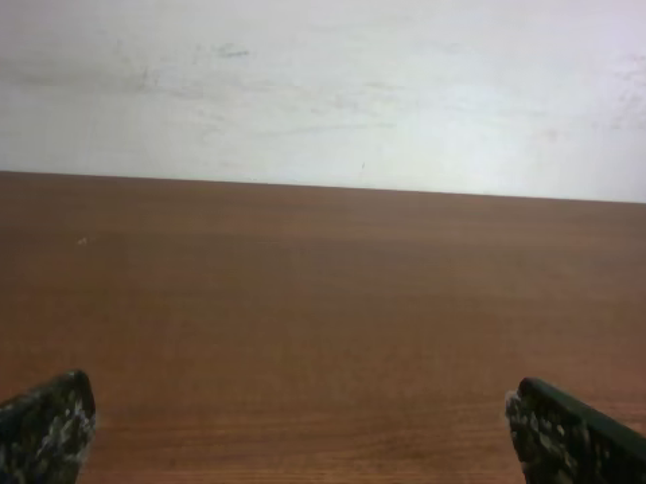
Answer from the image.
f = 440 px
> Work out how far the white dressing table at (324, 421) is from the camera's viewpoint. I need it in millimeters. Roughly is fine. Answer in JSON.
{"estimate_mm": null}
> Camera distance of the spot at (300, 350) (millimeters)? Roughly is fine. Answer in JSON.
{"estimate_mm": 347}
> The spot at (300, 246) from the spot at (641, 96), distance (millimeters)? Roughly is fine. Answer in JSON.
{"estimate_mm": 529}
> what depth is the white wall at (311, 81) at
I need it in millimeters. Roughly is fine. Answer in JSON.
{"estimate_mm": 564}
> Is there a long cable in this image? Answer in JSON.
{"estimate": false}
